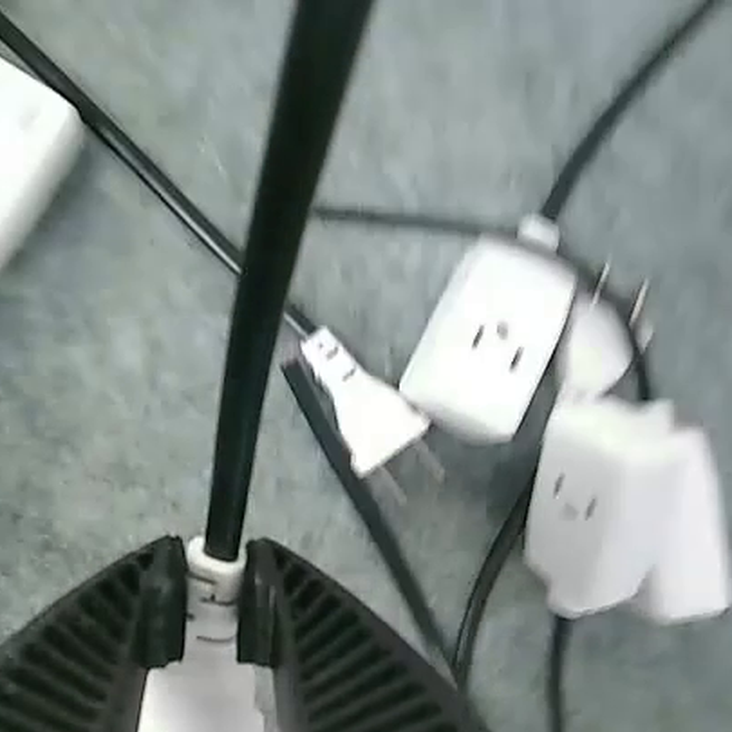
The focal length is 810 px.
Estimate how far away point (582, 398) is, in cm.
23.6
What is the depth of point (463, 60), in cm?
23.3
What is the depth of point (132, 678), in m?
0.10
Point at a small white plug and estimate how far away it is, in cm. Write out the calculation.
Position in the image: (376, 423)
Edges: (314, 335), (396, 452)
Size in the image = sqrt((396 - 314)^2 + (452 - 335)^2) = 143 px
True size: about 4.0 cm
Depth = focal length * true size / size in the image = 810 * 4.0 / 143 = 22.7 cm
